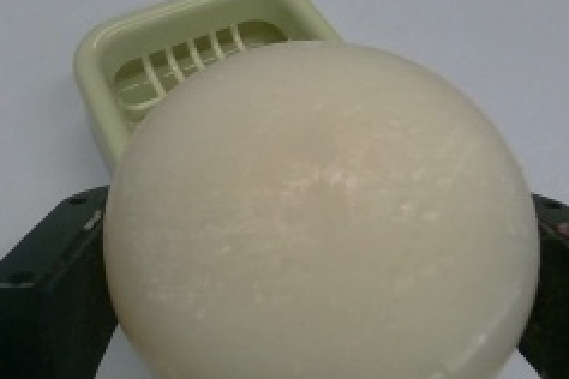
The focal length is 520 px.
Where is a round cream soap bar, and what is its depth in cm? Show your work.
Position in the image: (320, 231)
Edges: (106, 249), (536, 249)
Apparent span = 536 - 106 = 430 px
Physical span ≈ 6.0 cm
Distance = focal length · physical span / apparent span = 520 · 6.0 / 430 = 7.3 cm
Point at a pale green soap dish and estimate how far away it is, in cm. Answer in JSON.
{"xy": [140, 53], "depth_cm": 18.0}
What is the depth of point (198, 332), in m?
0.066
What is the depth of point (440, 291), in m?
0.066
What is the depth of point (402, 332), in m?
0.065
